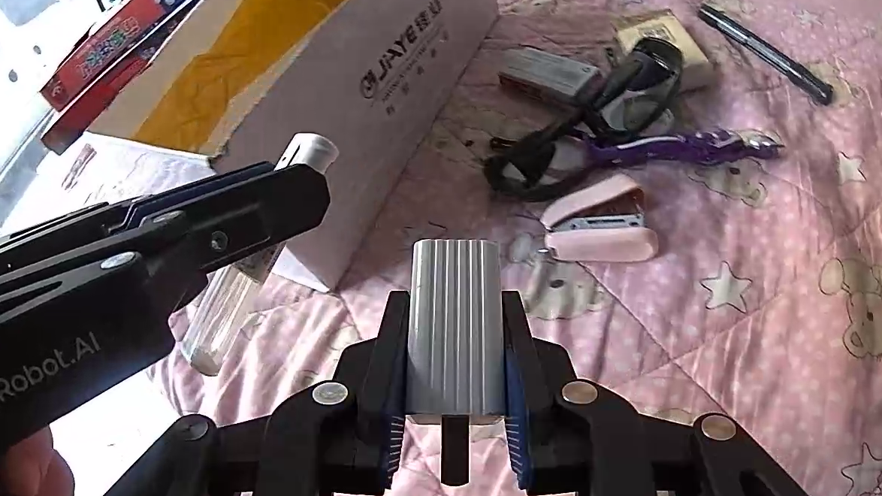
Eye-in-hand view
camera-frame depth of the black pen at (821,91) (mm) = 245
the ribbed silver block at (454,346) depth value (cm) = 9.5
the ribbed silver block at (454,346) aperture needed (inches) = 0.8
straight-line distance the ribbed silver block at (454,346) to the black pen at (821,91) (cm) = 31.8
